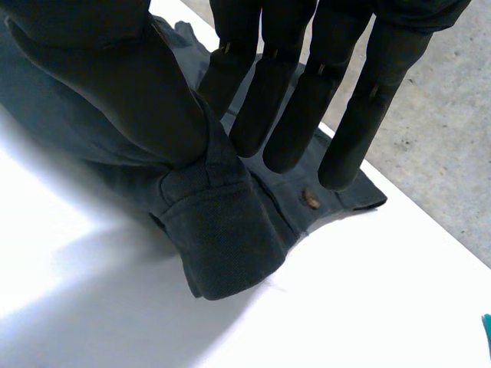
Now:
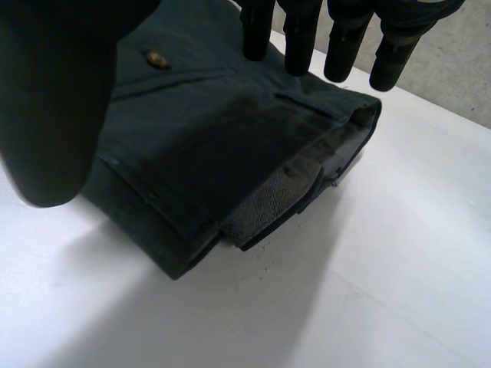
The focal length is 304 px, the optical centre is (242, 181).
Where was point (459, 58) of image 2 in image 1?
[460, 182]
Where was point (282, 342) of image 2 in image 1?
out of view
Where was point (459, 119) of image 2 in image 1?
[448, 238]
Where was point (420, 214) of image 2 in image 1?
[402, 346]
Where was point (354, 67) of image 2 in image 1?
[364, 159]
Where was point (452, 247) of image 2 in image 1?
out of view
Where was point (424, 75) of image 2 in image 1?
[425, 187]
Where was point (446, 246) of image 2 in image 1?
out of view
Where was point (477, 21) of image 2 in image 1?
[481, 156]
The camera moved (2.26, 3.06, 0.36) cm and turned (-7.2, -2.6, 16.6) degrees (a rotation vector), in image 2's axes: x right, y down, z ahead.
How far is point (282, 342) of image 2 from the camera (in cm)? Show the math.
In image 1: out of view, so can't triangulate
Depth by eye ≈ 12.2 cm
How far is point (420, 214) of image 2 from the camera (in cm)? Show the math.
In image 1: (402, 346)
Lens distortion: small
Without the rotation = (402, 346) rotated by (7.2, 2.6, -16.6) degrees = (446, 252)
Parallax in y = 252 - 214 = 38 px
Pixels from centre = 252 - 181 = 71 px
Depth = (focal length * move down - pixels from centre * move ahead) / parallax = (304 * 3.06 - 71 * 0.36) / 38 = (930.24 - 25.56) / 38 = 904.68 / 38 = 23.8 cm
